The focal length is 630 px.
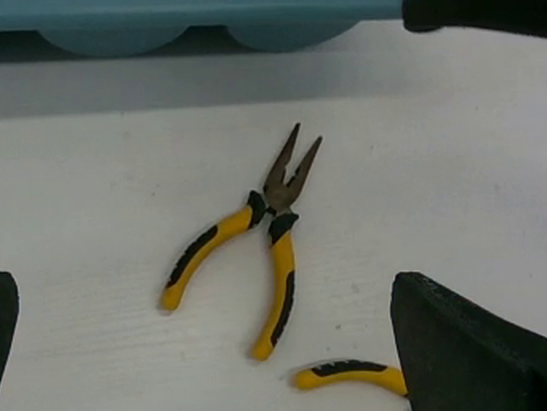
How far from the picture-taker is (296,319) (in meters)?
0.389

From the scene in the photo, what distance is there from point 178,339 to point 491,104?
306 mm

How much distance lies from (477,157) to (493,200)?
35 mm

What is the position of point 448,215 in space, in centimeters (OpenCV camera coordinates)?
(12.3, 0.7, 45.0)

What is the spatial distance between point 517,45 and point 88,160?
1.189 ft

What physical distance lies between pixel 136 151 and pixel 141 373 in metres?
0.139

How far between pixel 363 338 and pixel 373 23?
24.5 centimetres

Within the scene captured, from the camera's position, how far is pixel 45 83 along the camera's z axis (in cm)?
39.5

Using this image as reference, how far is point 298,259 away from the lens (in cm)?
40.4

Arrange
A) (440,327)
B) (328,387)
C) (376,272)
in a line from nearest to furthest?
1. (440,327)
2. (328,387)
3. (376,272)

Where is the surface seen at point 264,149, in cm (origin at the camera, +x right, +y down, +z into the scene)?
(-0.7, -3.8, 42.5)

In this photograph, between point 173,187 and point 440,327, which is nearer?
point 440,327

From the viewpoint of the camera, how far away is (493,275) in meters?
0.443

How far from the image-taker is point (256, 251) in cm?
39.7

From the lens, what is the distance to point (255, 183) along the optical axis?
414 mm

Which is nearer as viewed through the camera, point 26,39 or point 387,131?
point 26,39

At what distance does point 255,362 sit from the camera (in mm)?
372

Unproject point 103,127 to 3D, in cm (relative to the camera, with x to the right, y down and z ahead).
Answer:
(-11.0, -5.0, 39.6)

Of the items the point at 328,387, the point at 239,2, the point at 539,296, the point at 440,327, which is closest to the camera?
the point at 440,327

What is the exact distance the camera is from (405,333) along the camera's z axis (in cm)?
14.1

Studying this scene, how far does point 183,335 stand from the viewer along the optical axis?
36.5 centimetres

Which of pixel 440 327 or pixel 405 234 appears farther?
pixel 405 234

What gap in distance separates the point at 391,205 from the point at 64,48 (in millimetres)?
240
